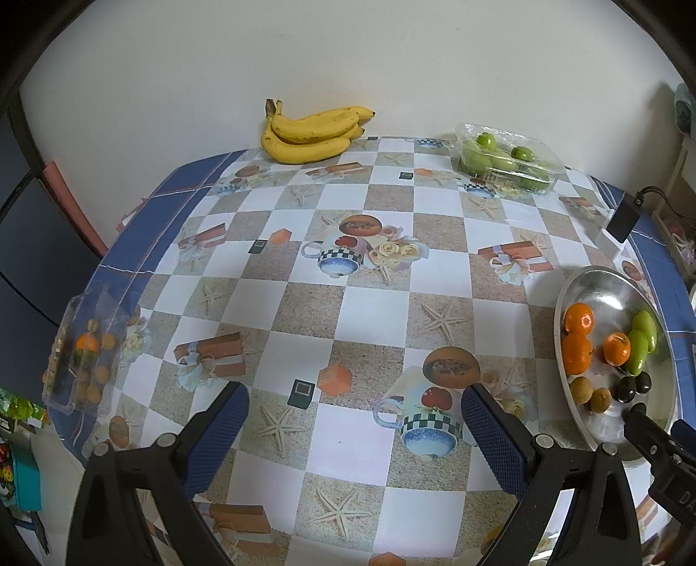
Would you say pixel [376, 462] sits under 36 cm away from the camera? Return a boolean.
True

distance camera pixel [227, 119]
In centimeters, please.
46.4 cm.

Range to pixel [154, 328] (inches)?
11.2 in.

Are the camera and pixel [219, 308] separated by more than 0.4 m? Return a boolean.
False

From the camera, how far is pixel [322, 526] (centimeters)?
16.2 cm.

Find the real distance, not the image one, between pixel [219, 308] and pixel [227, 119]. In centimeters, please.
49.4 cm.

